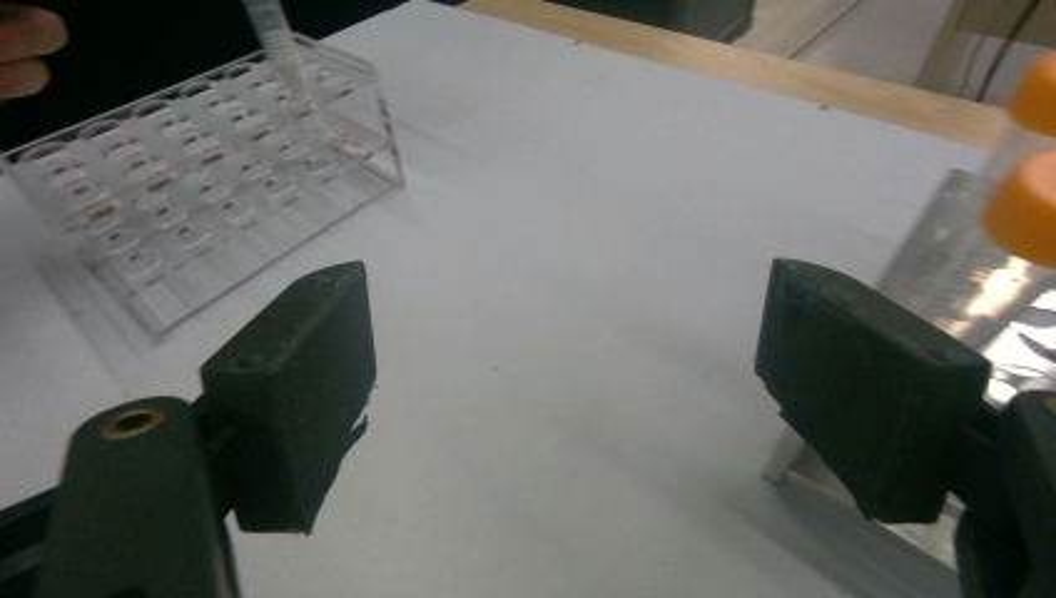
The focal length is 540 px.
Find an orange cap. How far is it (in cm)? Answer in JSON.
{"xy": [1022, 208], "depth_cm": 9.3}
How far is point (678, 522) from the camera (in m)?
0.182
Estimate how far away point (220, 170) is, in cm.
24.3
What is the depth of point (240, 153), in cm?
24.4
